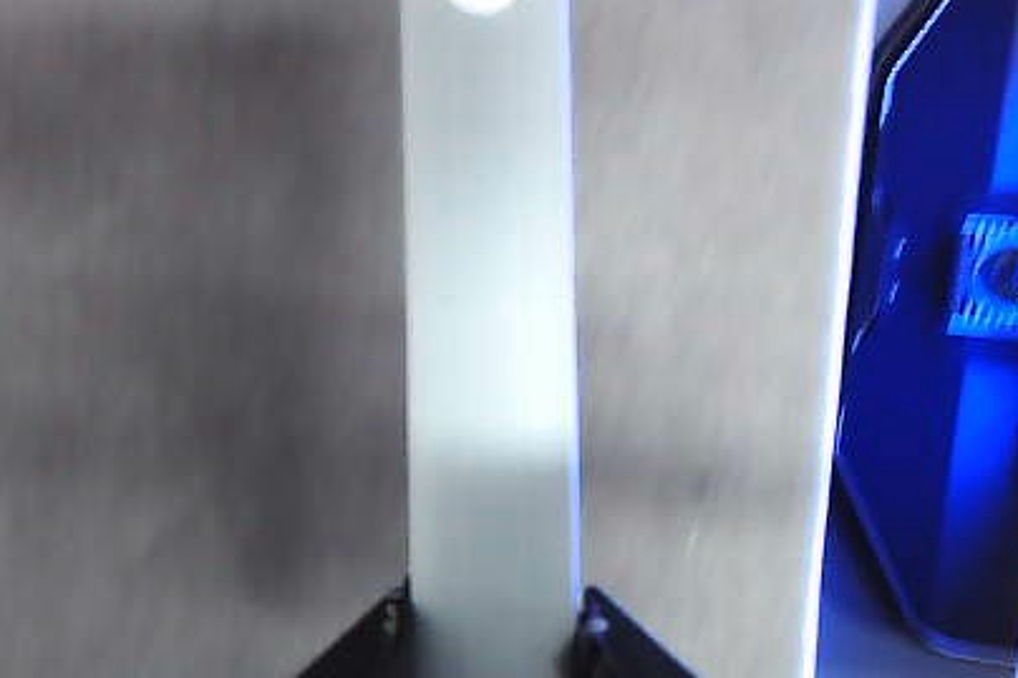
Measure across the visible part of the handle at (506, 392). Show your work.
Real size ≈ 1.7 cm
Edge pixels: (407, 393), (575, 392)
Apparent size = sqrt((575 - 407)^2 + (393 - 392)^2) = 168 px
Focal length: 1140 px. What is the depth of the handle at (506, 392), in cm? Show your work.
Distance from the camera = focal length * real size / apparent size = 1140 * 1.7 / 168 = 11.5 cm
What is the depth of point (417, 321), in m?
0.118
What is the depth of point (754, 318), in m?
0.217
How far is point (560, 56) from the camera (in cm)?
11.6
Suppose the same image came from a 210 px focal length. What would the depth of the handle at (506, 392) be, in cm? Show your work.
Distance from the camera = focal length * real size / apparent size = 210 * 1.7 / 168 = 2.1 cm
